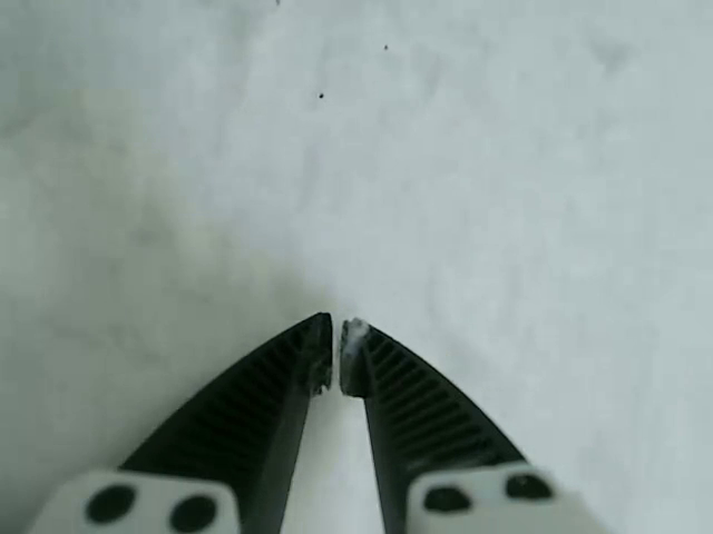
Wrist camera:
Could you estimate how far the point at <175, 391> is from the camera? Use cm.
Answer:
14.0 centimeters
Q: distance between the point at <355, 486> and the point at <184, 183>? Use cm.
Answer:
10.1 centimeters
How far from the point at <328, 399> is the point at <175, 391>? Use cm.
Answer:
4.3 centimeters
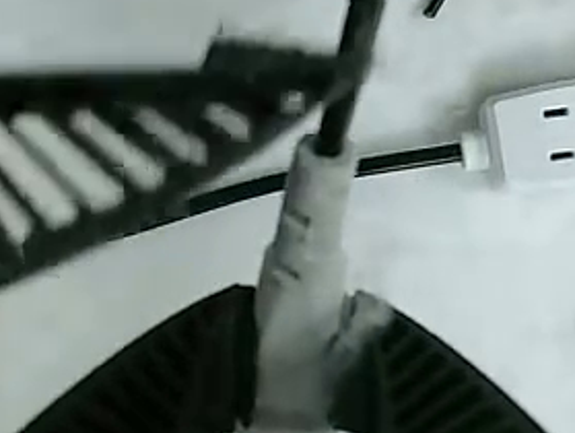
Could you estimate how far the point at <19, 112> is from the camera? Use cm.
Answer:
8.3 centimeters
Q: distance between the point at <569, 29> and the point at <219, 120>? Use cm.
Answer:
21.0 centimeters
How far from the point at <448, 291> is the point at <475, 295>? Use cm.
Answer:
0.8 centimeters
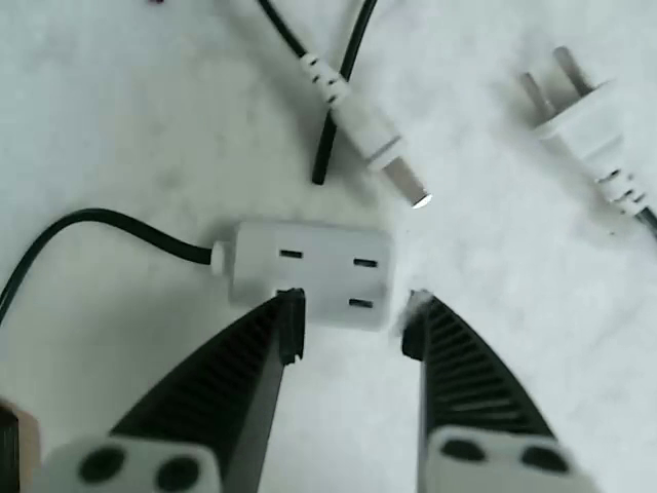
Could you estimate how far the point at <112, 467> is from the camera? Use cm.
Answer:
7.1 centimeters
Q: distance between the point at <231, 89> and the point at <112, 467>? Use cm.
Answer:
11.4 centimeters
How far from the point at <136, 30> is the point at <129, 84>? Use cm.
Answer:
1.7 centimeters
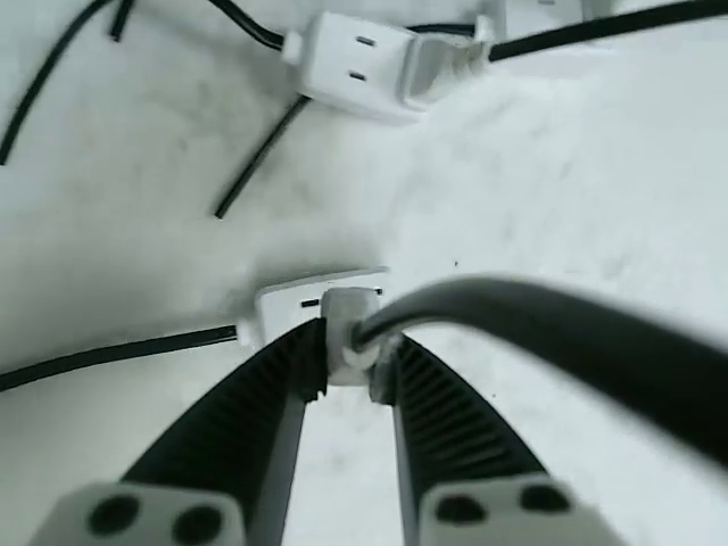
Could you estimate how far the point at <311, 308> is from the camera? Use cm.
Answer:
19.3 centimeters
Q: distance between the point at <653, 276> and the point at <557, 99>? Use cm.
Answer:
8.7 centimeters
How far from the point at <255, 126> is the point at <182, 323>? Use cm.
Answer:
7.8 centimeters
